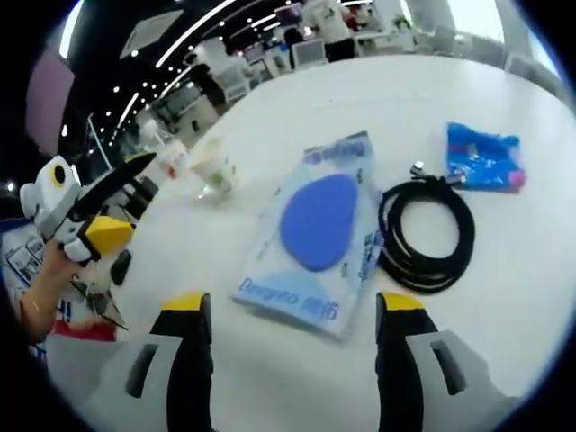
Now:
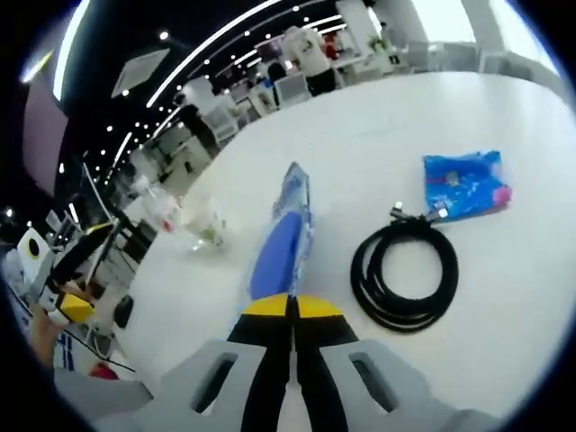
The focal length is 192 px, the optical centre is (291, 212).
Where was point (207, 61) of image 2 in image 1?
[222, 23]
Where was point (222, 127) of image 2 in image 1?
[233, 87]
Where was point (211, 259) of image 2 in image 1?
[217, 206]
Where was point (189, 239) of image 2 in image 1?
[194, 188]
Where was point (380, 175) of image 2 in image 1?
[400, 136]
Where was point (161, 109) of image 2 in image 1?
[171, 69]
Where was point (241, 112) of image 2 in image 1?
[254, 74]
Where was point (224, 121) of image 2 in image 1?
[236, 81]
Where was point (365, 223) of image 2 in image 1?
[384, 178]
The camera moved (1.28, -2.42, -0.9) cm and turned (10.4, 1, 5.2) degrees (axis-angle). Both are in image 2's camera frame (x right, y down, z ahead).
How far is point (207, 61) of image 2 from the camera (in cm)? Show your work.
Match in image 1: (222, 23)
Lens distortion: too large to triangulate
Estimated depth ≈ 352.0 cm
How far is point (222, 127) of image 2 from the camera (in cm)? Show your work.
Match in image 1: (233, 87)
Lens distortion: too large to triangulate
Estimated depth ≈ 257.2 cm
